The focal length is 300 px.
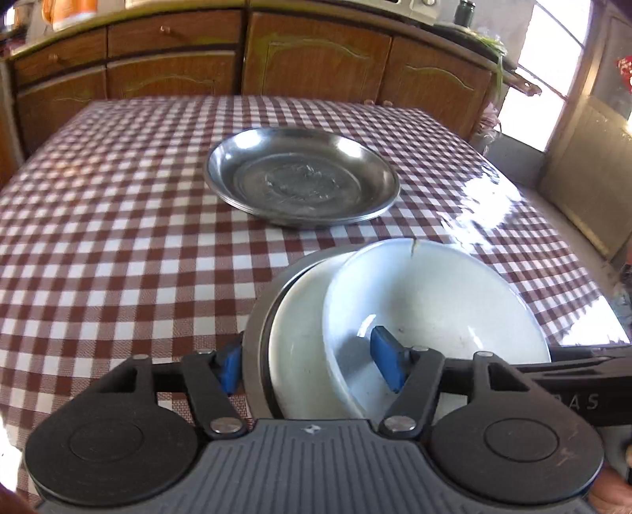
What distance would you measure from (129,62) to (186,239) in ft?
2.21

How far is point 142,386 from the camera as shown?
0.227 ft

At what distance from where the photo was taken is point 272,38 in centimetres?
53.3

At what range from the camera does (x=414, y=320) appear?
170 millimetres

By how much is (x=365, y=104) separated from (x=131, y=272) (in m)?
0.71

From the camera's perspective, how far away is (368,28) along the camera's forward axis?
0.53 m

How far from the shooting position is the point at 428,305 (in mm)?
169

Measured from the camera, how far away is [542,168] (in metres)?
1.61

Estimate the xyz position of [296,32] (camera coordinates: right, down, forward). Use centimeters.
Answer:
(-4.4, -55.7, 52.9)

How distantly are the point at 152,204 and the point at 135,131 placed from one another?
8.82 inches

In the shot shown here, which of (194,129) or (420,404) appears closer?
(420,404)

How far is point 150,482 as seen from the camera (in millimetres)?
39

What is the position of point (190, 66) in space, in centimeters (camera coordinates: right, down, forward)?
(-30.5, -49.9, 55.4)

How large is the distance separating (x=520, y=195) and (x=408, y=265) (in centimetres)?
43.2

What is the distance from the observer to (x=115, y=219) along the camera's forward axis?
0.23 meters

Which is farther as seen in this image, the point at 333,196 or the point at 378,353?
the point at 333,196

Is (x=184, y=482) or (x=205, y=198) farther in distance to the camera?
(x=205, y=198)

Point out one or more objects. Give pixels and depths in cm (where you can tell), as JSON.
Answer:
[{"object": "white plate", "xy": [300, 348], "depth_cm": 10.7}, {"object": "cracked white bowl", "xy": [435, 301], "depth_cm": 16.8}, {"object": "steel plate", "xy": [253, 340], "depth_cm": 11.6}, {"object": "bright doorway", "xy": [545, 79]}, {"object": "checked tablecloth", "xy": [119, 237], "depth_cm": 21.3}]
